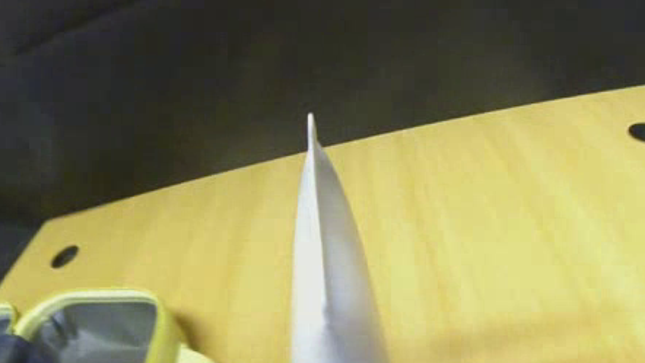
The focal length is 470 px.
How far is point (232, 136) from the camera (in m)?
0.603
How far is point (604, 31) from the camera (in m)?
0.502
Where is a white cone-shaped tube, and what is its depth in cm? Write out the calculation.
Pixel: (340, 357)
Edge pixels: (292, 333), (378, 316)
Size in pixels = sqrt((378 - 292)^2 + (333 - 316)^2) = 88 px
Physical size: about 2.0 cm
Depth = focal length * physical size / size in pixels = 470 * 2.0 / 88 = 10.7 cm
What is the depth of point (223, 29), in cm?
48.3
